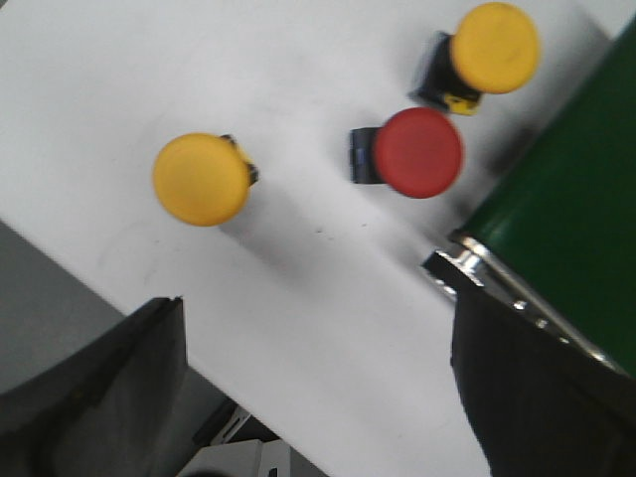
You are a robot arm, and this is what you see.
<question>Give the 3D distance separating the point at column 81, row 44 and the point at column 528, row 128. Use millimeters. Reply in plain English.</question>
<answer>The real-world distance between the point at column 81, row 44 and the point at column 528, row 128 is approximately 252 mm.</answer>
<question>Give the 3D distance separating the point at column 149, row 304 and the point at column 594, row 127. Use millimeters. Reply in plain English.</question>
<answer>The real-world distance between the point at column 149, row 304 and the point at column 594, row 127 is approximately 204 mm.</answer>
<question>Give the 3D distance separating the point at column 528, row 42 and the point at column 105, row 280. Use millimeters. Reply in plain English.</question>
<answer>The real-world distance between the point at column 528, row 42 and the point at column 105, row 280 is approximately 241 mm.</answer>
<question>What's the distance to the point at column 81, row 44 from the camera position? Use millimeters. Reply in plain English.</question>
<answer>The point at column 81, row 44 appears at a camera distance of 258 mm.</answer>
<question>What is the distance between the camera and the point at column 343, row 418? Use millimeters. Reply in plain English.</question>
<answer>The distance between the lens and the point at column 343, row 418 is 291 mm.</answer>
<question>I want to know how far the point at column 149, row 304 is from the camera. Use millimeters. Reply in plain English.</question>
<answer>The point at column 149, row 304 is at a depth of 108 mm.</answer>
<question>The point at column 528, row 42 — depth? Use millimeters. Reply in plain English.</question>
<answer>The distance between the lens and the point at column 528, row 42 is 211 mm.</answer>
